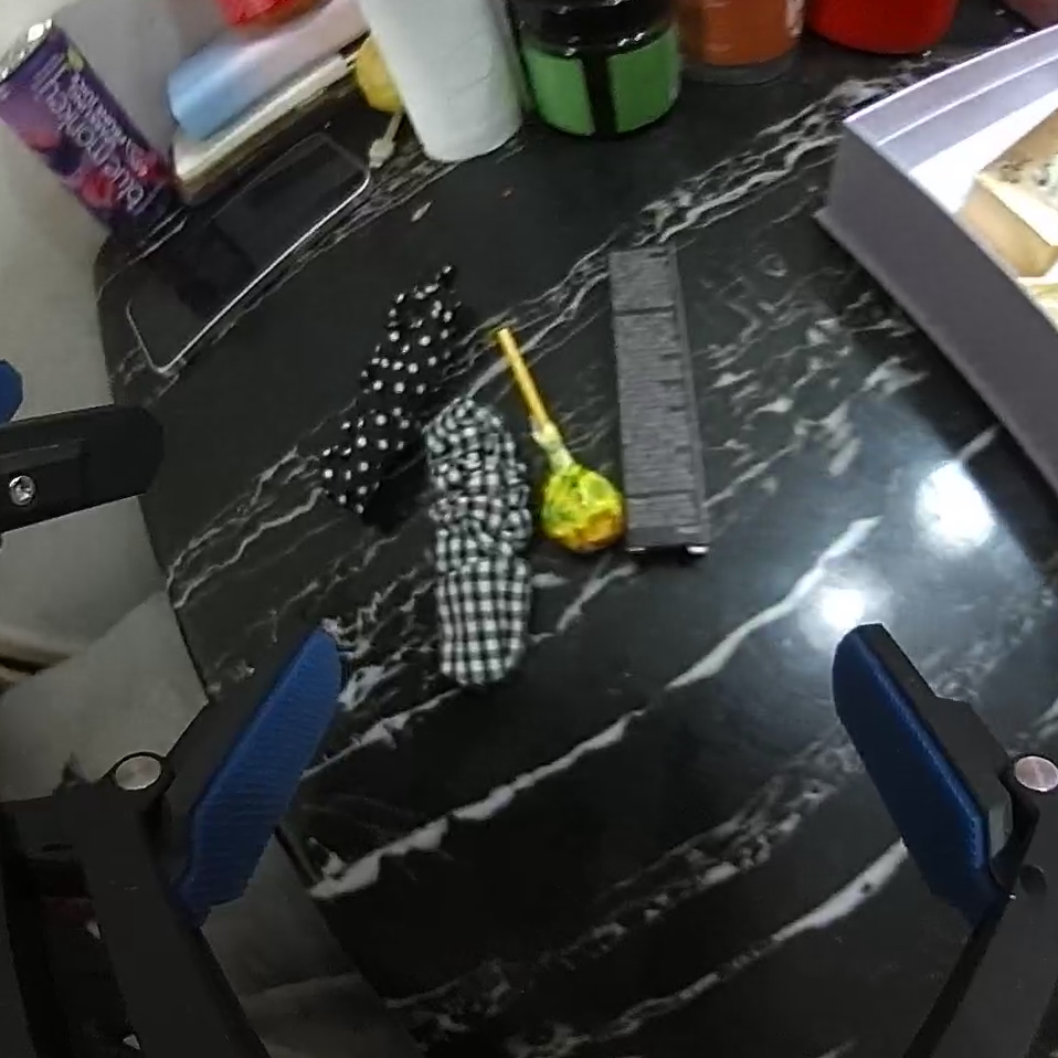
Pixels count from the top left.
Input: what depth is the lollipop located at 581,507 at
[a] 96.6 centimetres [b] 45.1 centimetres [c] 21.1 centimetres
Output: c
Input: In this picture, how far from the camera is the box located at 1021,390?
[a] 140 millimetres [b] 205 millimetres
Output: b
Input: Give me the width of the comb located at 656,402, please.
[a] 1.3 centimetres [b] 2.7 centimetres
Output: b
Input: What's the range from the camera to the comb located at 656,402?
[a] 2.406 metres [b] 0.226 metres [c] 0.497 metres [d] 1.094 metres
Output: b
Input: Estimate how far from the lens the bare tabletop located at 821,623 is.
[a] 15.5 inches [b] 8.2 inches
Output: b
